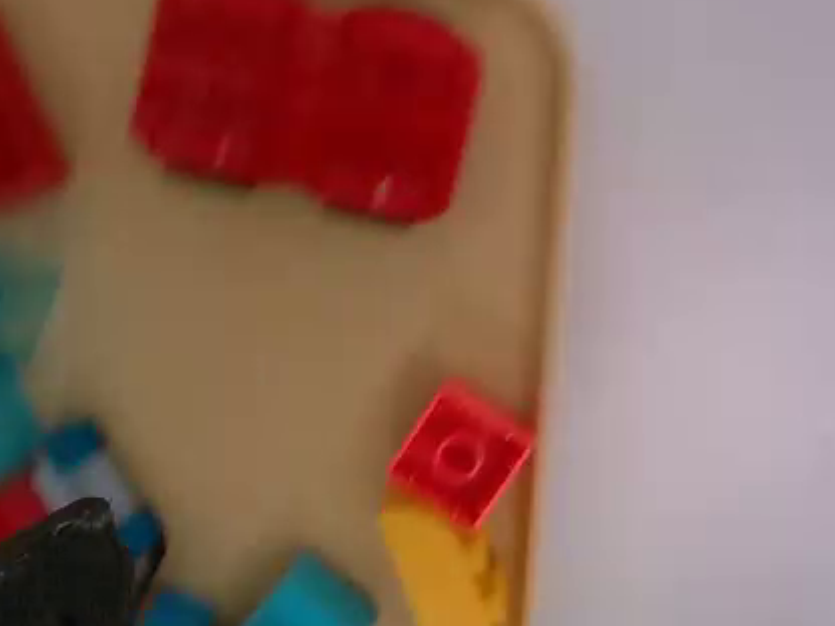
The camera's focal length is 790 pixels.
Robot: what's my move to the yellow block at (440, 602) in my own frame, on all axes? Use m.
0.017m to the left, 0.111m down, 0.087m forward
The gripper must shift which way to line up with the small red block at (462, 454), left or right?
left
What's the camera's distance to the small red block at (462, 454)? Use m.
around 0.231m
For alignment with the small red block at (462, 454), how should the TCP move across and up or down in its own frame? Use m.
0.011m to the left, 0.079m down
